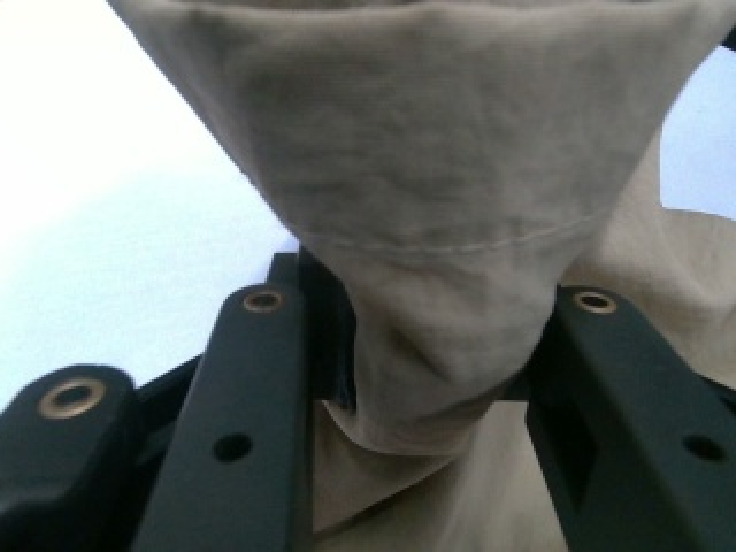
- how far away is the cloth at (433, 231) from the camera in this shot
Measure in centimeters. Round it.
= 6
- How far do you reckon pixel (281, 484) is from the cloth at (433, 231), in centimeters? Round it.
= 3
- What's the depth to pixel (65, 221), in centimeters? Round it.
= 20
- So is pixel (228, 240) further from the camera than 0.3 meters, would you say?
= nope
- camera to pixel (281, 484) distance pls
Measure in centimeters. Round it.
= 5
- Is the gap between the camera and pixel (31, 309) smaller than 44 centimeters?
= yep
